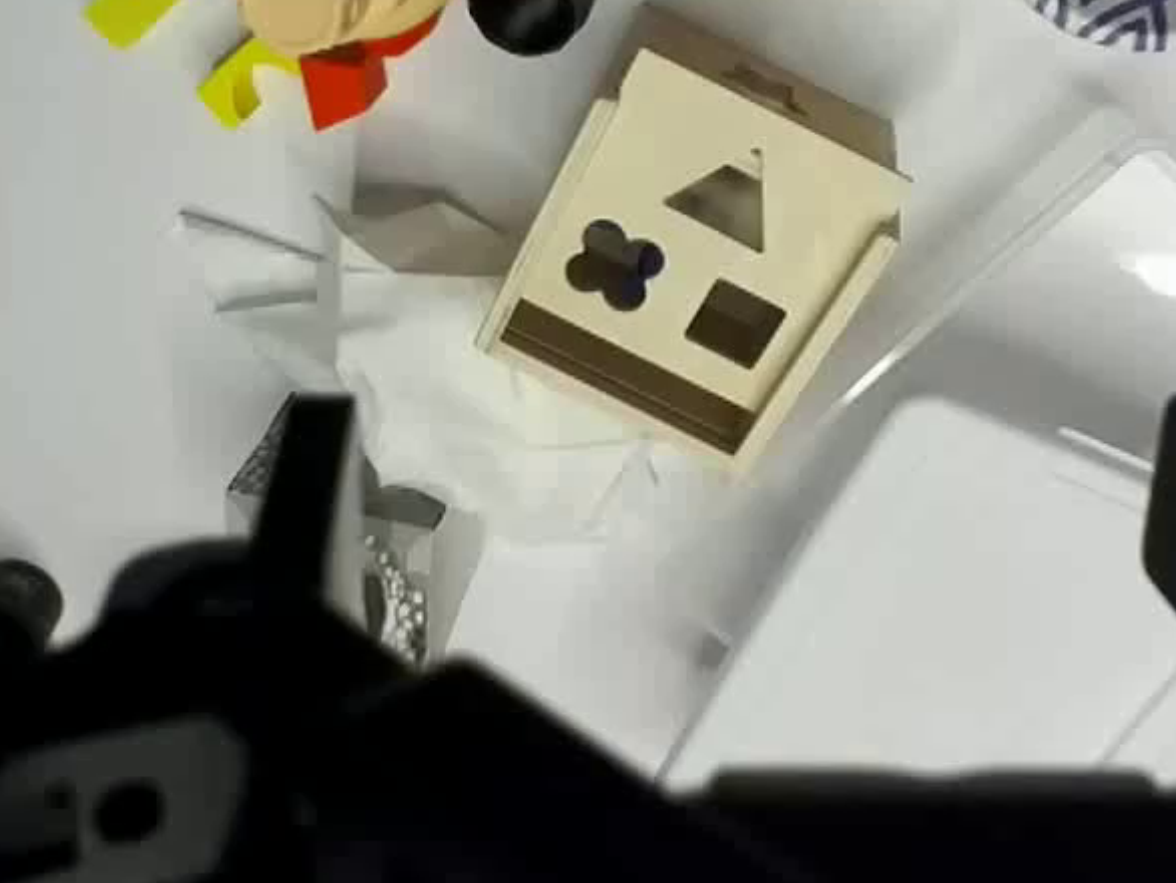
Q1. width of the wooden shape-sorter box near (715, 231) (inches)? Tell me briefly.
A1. The width of the wooden shape-sorter box near (715, 231) is 5.5 inches.

